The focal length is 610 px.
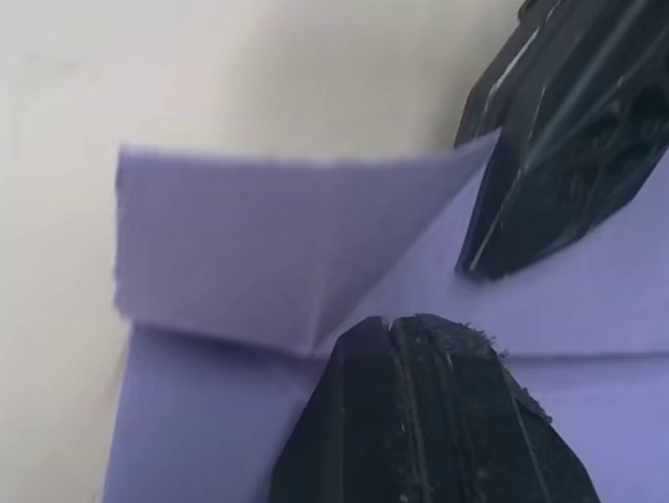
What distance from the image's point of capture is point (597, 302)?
0.363ft

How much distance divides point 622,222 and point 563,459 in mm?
67

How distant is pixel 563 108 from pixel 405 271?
3.7 centimetres

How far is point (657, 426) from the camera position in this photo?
104 millimetres

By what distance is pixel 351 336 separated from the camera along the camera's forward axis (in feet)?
0.251

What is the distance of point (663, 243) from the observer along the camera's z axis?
115mm

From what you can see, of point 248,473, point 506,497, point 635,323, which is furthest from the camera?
point 635,323

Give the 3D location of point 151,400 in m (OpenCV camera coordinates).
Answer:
(-0.026, 0.021, 0.085)

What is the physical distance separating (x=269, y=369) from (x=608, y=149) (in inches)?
2.60

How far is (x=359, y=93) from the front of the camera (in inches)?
6.61

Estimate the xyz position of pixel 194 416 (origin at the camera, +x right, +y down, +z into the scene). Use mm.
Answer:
(-19, 23, 84)

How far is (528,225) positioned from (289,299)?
0.042 metres

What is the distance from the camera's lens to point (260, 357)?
8.7 centimetres

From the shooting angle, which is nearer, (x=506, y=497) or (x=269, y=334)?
(x=506, y=497)

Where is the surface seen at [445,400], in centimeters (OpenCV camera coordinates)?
(1.2, 1.6, 6.4)

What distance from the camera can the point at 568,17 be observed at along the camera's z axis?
0.104 meters

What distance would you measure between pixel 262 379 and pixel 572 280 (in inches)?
2.41

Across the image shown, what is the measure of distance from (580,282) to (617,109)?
0.104 ft

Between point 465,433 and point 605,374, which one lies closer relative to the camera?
point 465,433

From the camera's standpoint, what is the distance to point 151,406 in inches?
3.32

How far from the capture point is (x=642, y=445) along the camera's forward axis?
0.101 meters

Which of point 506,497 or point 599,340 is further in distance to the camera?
point 599,340

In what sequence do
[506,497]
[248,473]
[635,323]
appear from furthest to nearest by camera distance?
[635,323]
[248,473]
[506,497]
